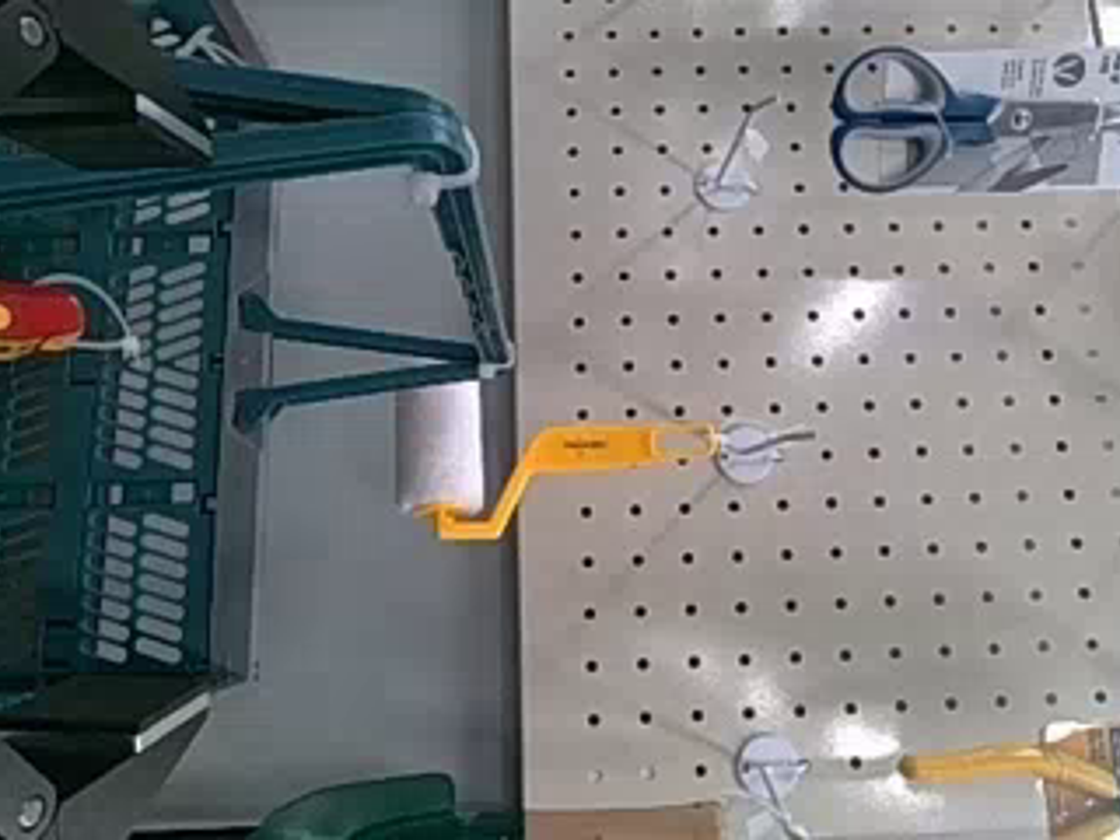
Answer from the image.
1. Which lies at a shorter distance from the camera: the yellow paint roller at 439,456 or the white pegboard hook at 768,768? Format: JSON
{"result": "yellow paint roller"}
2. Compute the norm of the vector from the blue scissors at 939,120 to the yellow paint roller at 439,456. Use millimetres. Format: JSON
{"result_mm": 316}
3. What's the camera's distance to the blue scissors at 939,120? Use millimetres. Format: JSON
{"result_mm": 400}
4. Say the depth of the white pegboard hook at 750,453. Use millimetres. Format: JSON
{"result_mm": 450}
